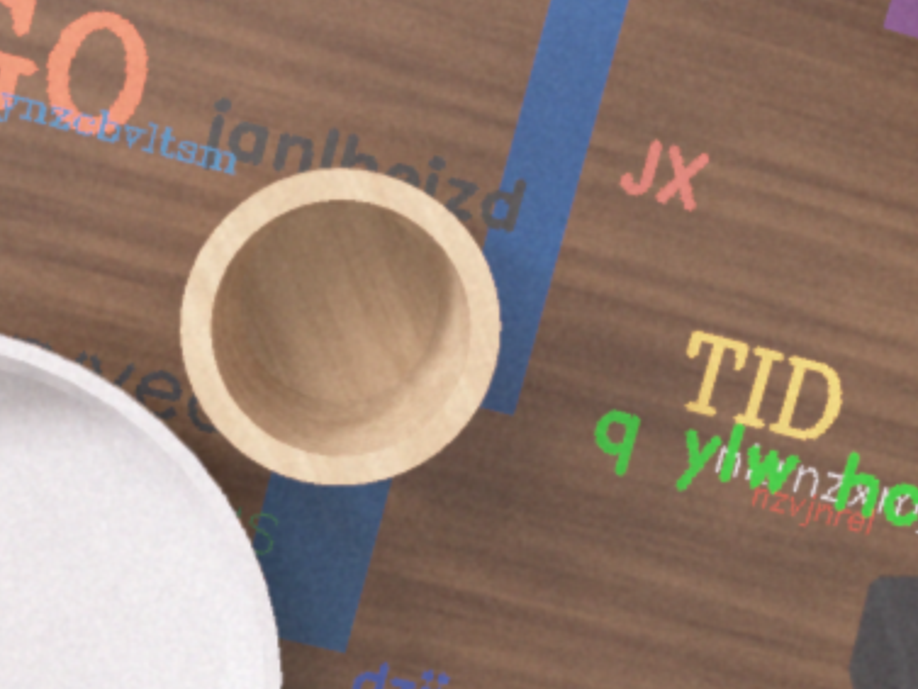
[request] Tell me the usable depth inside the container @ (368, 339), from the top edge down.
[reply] About 33 mm
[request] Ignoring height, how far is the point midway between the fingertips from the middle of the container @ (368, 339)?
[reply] About 9 mm
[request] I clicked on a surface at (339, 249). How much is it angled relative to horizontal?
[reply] About 0°
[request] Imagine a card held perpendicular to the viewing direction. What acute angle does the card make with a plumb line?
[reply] About 80°
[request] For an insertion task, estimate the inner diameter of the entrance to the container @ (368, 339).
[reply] About 39 mm
